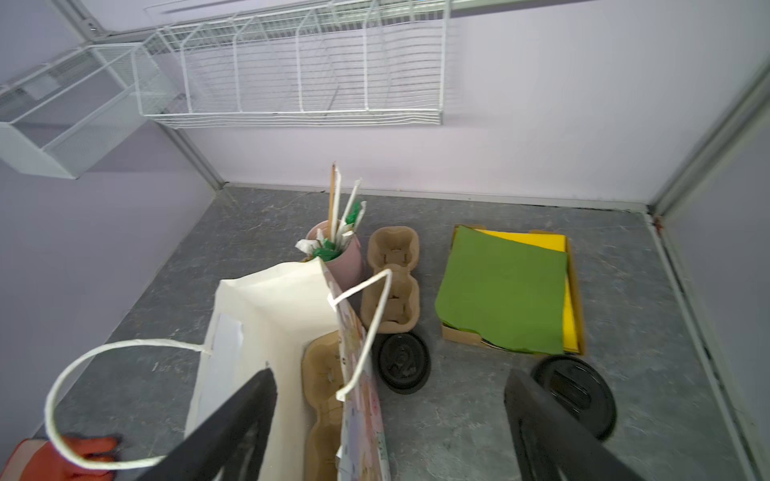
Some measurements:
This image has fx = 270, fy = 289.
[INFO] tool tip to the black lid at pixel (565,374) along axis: 15 cm
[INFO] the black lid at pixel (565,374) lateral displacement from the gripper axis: right 21 cm
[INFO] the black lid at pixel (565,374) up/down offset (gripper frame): down 20 cm
